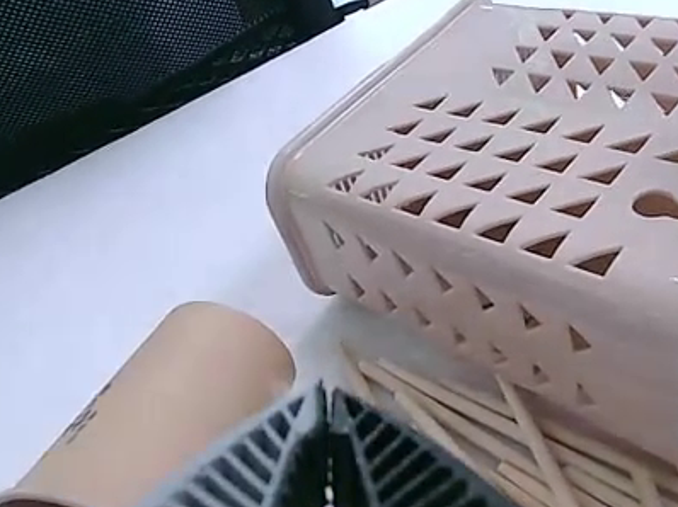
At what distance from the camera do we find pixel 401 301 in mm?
258

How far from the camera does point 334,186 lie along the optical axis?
0.250 metres

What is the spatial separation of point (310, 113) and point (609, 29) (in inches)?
7.84

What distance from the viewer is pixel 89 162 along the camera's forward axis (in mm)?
459

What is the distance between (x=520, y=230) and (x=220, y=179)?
0.765 ft

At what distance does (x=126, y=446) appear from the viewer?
0.216 metres

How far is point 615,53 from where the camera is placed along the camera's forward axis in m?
0.248

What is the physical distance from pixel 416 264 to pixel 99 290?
0.197 metres

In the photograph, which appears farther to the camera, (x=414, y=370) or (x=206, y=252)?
(x=206, y=252)

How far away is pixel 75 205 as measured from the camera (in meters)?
0.432

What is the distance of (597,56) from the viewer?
0.822ft

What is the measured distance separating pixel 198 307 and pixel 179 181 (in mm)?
162

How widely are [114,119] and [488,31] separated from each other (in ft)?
1.586

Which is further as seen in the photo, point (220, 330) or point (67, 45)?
point (67, 45)

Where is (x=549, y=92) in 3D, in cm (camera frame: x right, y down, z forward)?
(6.8, -5.2, 24.6)

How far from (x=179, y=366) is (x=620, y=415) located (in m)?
0.133

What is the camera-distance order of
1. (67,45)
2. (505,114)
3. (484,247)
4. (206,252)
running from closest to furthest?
(484,247), (505,114), (206,252), (67,45)

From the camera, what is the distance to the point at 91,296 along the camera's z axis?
37.3 cm

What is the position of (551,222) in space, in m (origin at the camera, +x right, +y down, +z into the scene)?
(0.057, -0.008, 0.204)

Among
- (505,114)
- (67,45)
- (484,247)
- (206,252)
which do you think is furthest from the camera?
(67,45)

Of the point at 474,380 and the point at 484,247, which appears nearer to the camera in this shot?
the point at 484,247

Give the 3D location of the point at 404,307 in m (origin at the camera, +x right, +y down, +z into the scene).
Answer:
(0.022, 0.018, 0.258)

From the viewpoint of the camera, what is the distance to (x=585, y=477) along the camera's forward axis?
238 mm
